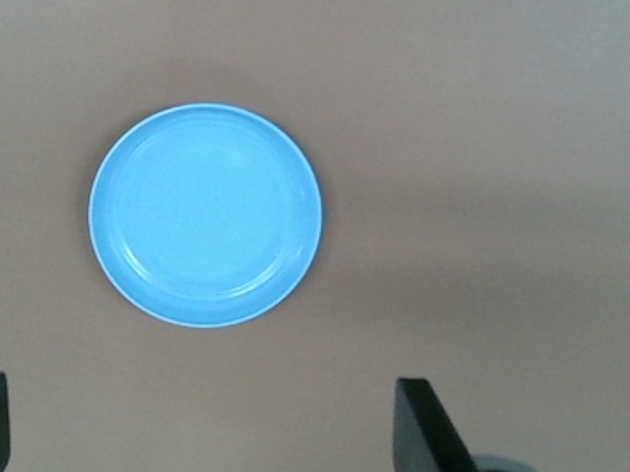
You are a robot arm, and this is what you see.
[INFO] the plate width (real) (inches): 7.8
